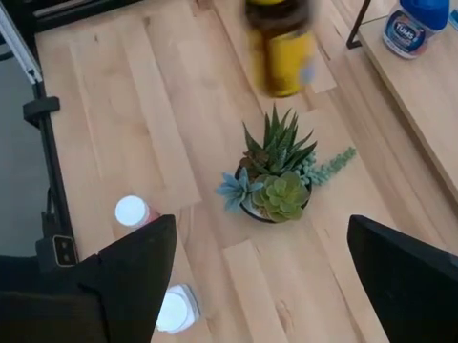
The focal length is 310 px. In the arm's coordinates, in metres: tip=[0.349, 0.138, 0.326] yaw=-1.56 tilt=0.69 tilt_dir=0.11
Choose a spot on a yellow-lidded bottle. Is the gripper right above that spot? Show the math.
Yellow-lidded bottle: pixel (278, 17)
Spot straight below the gripper: (263, 265)
Error right in the picture ≈ 0.017 m
Error up in the picture ≈ 0.204 m
Picture right, in the arm's axes = (cos(yaw), sin(yaw)) = (cos(-1.56), sin(-1.56)) = (0.011, -1.000)
Picture up, in the arm's axes = (-sin(yaw), cos(yaw)) = (1.000, 0.011)
Move = error right × picture right + error up × picture up = 0.017 × (0.011, -1.000) + 0.204 × (1.000, 0.011) = (0.204, -0.015) m
Target = tip + move = (0.349, 0.138) + (0.204, -0.015) = (0.553, 0.123) m
Distance to move = √(0.204² + (-0.015)²) = 0.205 m
Lined up (within 0.02 m)? 0.205 ≥ 0.02, so no
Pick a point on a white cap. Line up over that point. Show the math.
White cap: pixel (131, 209)
Spot straight below the gripper: (263, 265)
Error right in the picture ≈ -0.163 m
Error up in the picture ≈ 0.064 m
Picture right, in the arm's axes = (cos(yaw), sin(yaw)) = (cos(-1.56), sin(-1.56)) = (0.011, -1.000)
Picture up, in the arm's axes = (-sin(yaw), cos(yaw)) = (1.000, 0.011)
Move = error right × picture right + error up × picture up = -0.163 × (0.011, -1.000) + 0.064 × (1.000, 0.011) = (0.062, 0.164) m
Target = tip + move = (0.349, 0.138) + (0.062, 0.164) = (0.411, 0.302) m
Distance to move = √(0.062² + 0.164²) = 0.175 m
Lined up to begin with (within 0.02 m)? 0.175 ≥ 0.02, so no
